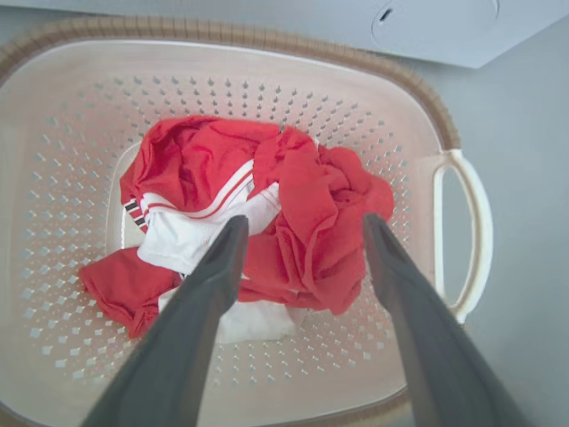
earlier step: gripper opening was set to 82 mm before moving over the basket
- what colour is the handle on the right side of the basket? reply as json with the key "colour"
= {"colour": "white"}
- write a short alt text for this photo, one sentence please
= a gripper reaches over a laundry basket with some red and white fabric items inside.
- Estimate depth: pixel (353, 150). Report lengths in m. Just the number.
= 0.288
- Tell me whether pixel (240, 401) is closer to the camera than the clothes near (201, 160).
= Yes
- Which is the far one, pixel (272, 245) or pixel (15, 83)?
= pixel (272, 245)
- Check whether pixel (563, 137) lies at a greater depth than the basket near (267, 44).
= Yes
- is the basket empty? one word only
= no
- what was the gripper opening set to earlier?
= the gripper opening was set to 82 mm.
